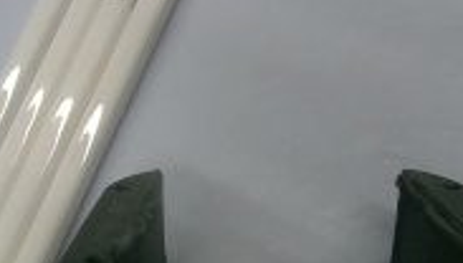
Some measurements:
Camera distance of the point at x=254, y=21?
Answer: About 13.1 cm
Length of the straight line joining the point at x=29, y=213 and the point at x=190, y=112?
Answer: About 4.0 cm
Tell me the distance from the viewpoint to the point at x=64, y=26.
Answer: About 12.6 cm
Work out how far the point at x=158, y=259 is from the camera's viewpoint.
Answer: About 8.5 cm
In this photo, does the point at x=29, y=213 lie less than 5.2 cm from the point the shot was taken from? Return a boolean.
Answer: False
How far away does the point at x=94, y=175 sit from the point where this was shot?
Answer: About 11.6 cm
